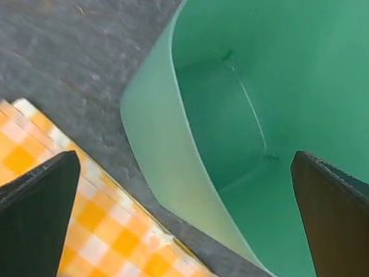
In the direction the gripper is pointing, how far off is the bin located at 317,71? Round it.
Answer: 20 centimeters
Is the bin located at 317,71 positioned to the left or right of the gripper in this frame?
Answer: right
